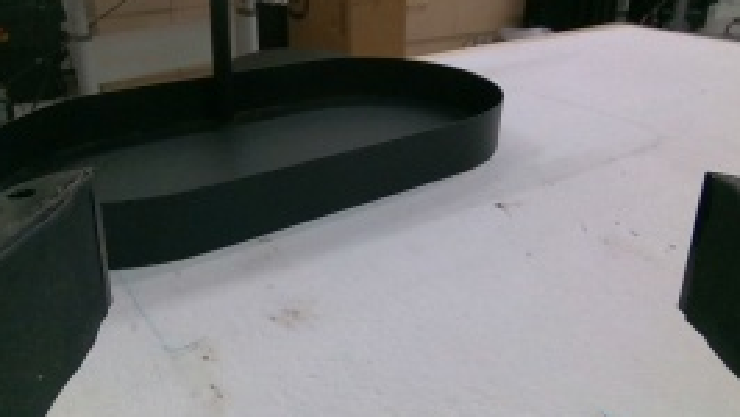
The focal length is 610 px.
Is it point (680, 98) or point (449, 45) that's farther from the camera? Answer: Point (449, 45) sits farther back.
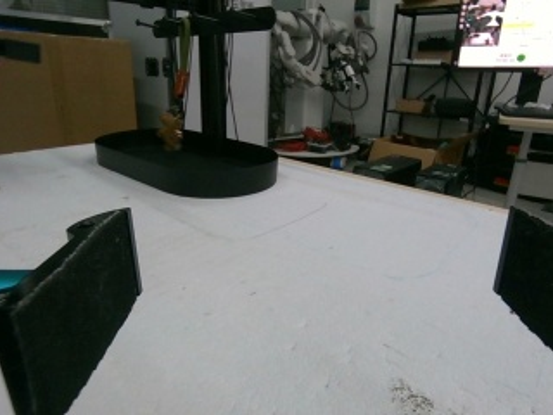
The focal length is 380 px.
Is it point (362, 56) or point (344, 270) that's farther from the camera? Answer: Point (362, 56) sits farther back.
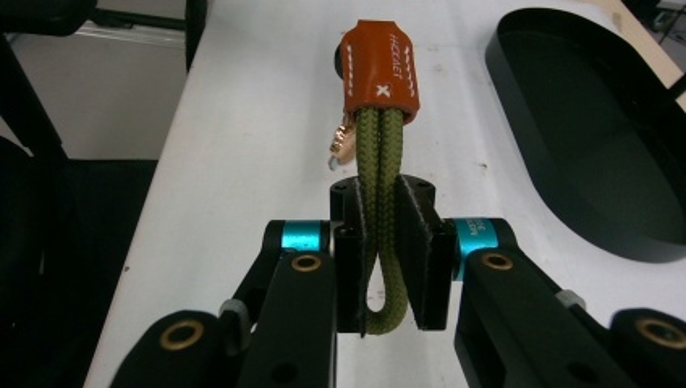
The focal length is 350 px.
Is it point (120, 80) or point (343, 253) that's farther from the camera? Answer: Point (120, 80) sits farther back.
